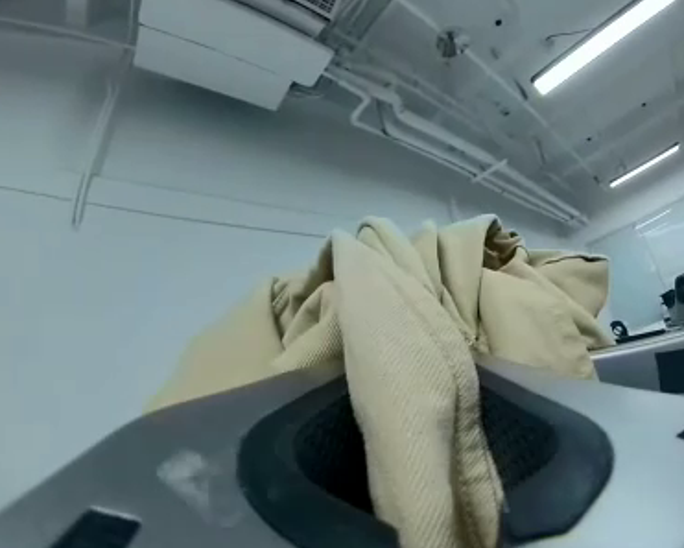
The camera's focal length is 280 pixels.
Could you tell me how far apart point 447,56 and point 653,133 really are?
15.7 ft
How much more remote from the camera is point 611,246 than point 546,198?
2.4 ft
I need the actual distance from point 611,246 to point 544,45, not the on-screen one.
13.2 ft
